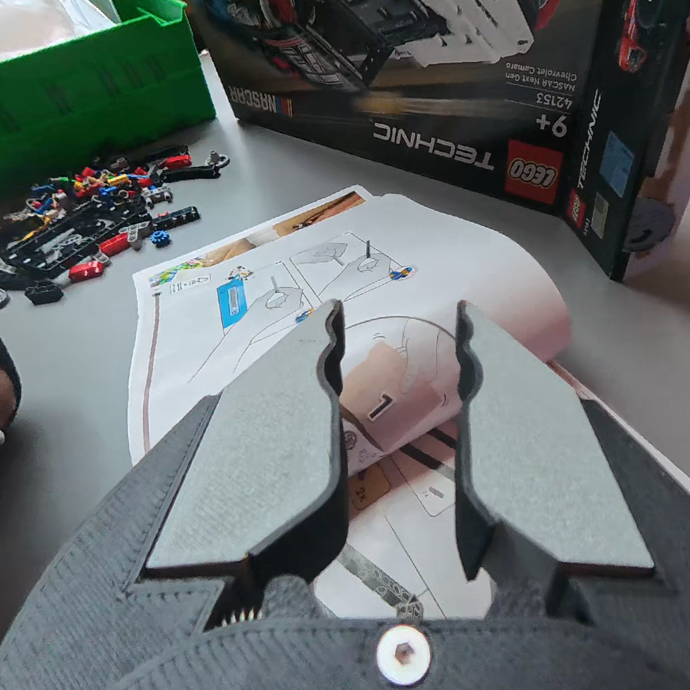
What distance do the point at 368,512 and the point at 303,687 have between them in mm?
154

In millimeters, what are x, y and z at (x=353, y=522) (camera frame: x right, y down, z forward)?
(6, 78, 195)

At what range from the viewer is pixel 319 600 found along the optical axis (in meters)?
0.178

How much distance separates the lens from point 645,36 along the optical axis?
0.179 meters

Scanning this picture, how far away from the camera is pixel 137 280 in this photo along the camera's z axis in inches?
13.87

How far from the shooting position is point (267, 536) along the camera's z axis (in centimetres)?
6.8

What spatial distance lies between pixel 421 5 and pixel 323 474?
1.045 ft

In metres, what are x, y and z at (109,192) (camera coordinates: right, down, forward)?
(-0.200, -0.133, 0.426)

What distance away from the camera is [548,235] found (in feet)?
0.967

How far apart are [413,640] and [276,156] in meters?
0.454

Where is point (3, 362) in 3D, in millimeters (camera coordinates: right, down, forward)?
(-174, 10, 261)

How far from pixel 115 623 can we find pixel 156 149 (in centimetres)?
53.2

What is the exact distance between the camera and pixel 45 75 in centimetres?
43.2

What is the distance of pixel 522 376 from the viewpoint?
96 mm

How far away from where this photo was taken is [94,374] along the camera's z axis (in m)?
0.297

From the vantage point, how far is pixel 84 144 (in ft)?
1.588
